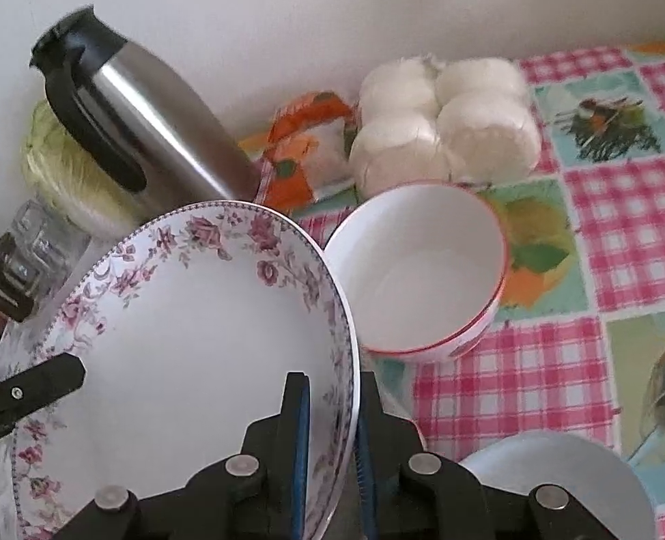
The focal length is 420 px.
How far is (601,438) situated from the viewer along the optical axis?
0.596 feet

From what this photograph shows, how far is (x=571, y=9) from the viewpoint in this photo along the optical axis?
0.339 meters

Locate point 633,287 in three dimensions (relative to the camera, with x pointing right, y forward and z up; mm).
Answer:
(189, 214, -10)

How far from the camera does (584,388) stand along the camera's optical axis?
0.660 feet

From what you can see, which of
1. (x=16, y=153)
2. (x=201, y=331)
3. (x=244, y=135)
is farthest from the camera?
(x=16, y=153)

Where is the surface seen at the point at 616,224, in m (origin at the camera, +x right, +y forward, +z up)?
(0.195, 0.239, 0.032)

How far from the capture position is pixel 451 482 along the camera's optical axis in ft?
0.231

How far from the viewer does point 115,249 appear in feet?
0.616

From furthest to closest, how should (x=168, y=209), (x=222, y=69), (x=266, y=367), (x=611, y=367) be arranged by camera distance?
(x=222, y=69), (x=168, y=209), (x=611, y=367), (x=266, y=367)

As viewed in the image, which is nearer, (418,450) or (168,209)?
(418,450)

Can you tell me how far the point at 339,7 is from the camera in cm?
39.5

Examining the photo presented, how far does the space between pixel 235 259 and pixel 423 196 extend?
0.446 feet

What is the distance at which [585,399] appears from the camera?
7.80 inches

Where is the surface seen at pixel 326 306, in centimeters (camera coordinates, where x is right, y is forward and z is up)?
(-0.2, 13.3, -1.2)

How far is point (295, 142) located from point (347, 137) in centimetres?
5.4

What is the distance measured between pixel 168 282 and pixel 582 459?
20.6 cm

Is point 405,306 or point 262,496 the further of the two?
point 405,306

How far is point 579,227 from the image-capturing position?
0.253 metres

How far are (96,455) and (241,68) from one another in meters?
0.459

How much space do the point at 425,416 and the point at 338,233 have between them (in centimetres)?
12.6

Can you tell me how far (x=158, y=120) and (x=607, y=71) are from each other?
1.415ft

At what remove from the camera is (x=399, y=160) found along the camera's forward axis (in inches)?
11.55

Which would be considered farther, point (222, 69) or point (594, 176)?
point (222, 69)
